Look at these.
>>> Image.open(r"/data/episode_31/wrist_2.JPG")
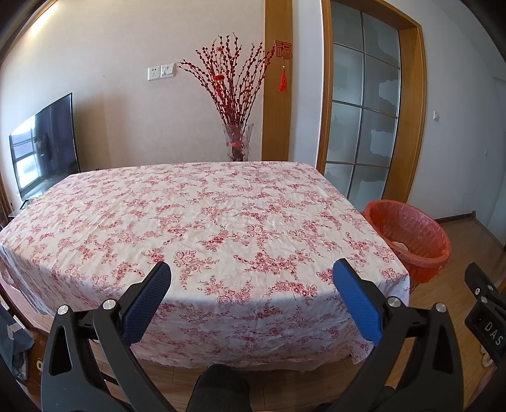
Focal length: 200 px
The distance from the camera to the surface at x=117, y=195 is forty-six centimetres.
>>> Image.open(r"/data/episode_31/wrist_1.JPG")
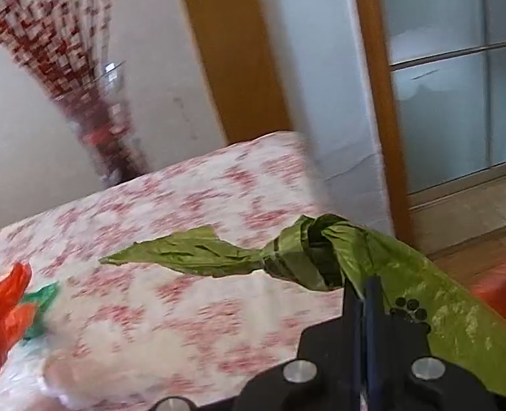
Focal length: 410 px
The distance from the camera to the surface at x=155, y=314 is thirty-two centimetres.
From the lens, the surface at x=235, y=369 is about twenty-five centimetres away.
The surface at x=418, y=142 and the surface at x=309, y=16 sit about seventy-two centimetres from each other.
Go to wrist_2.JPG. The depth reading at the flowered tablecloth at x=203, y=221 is thirty-seven centimetres.
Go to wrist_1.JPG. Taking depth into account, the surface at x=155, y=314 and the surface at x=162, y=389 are seven centimetres apart.
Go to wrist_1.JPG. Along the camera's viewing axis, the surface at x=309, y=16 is eighty-two centimetres out.
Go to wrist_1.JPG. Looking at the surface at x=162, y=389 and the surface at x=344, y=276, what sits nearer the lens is the surface at x=344, y=276.
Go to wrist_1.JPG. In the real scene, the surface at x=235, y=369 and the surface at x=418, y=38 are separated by one hundred twenty centimetres, point to point.
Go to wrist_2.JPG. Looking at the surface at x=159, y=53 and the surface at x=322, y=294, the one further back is the surface at x=159, y=53.
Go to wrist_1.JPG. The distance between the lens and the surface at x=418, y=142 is one hundred thirty-three centimetres.
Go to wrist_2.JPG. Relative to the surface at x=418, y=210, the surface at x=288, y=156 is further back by seventy-one centimetres.
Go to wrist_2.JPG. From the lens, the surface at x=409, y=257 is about twenty-nine centimetres away.
